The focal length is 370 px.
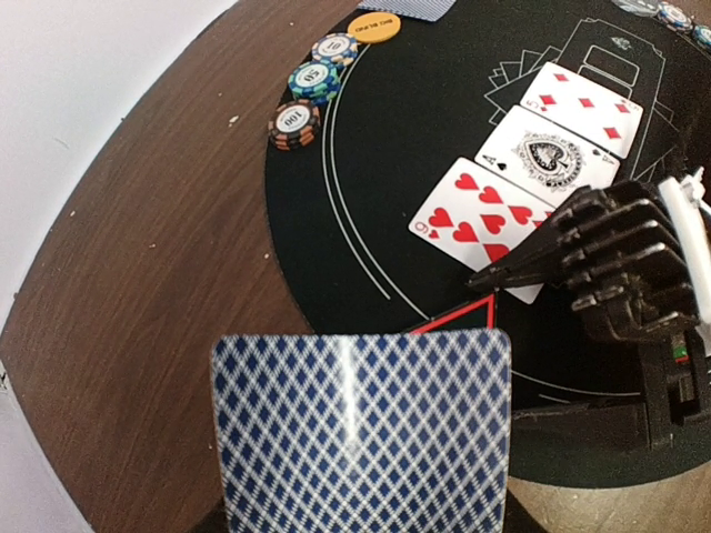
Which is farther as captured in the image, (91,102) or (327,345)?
(91,102)

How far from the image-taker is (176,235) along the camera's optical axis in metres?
0.27

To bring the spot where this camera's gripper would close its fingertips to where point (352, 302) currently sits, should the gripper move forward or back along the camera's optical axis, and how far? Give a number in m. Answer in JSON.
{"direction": "forward", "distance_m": 0.122}

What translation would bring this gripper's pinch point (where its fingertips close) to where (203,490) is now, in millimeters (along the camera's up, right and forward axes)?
(-84, -105, 106)

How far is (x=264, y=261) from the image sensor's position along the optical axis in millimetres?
239

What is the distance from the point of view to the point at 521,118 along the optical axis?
0.23 m

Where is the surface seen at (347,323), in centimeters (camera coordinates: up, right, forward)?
(-2.6, -1.0, 21.2)

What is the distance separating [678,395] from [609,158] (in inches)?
6.63

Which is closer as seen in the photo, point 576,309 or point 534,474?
point 576,309

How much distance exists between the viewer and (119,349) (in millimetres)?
246

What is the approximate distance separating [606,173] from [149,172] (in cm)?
37.1

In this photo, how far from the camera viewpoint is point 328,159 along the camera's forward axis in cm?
25.1

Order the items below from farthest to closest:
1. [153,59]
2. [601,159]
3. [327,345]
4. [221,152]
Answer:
[153,59] > [221,152] > [601,159] > [327,345]

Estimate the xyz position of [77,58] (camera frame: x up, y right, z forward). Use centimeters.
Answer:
(24.0, -31.6, 27.7)

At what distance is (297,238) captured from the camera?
0.24 metres

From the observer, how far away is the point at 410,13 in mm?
284

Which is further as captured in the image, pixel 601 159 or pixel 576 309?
pixel 601 159

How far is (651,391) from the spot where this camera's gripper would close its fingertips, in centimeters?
10.6

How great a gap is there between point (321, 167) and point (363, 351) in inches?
8.31

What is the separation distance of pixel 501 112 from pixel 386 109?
0.08 metres

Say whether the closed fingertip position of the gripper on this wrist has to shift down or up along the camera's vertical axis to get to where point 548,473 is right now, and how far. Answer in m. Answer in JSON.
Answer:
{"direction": "down", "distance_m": 0.050}

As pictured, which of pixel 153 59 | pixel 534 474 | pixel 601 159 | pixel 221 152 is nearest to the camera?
pixel 534 474

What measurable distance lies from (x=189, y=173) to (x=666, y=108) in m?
0.40

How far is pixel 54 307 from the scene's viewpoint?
0.28 meters

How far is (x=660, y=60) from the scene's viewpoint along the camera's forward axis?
0.726ft

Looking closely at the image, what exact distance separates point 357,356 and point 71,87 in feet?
1.49

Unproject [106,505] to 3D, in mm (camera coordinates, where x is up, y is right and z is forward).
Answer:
(-180, -204, 208)
